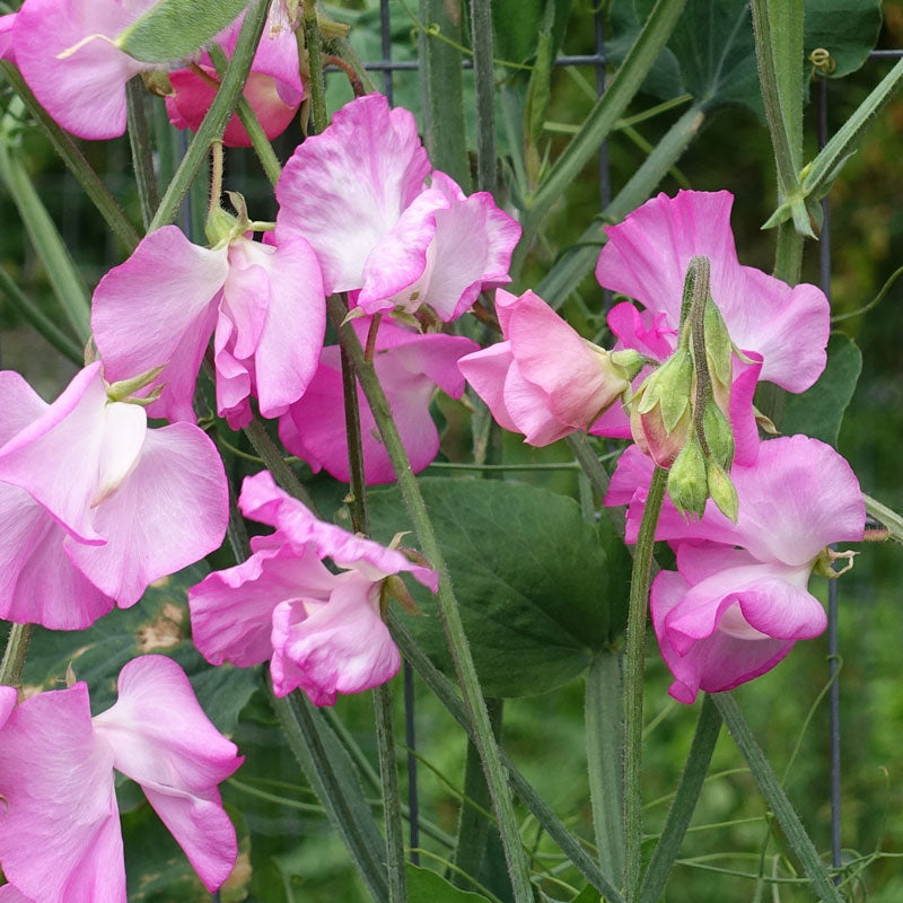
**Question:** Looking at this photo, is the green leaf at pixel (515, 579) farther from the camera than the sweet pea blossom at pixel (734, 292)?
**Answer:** yep

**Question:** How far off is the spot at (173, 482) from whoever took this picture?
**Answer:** approx. 38.0 centimeters

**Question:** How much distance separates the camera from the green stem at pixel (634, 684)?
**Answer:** approx. 39.4 centimeters

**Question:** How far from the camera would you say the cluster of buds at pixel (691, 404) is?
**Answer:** approx. 37.3 centimeters

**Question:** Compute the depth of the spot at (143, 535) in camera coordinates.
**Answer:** approx. 37.7 centimeters

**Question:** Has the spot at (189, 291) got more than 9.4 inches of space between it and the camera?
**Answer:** yep

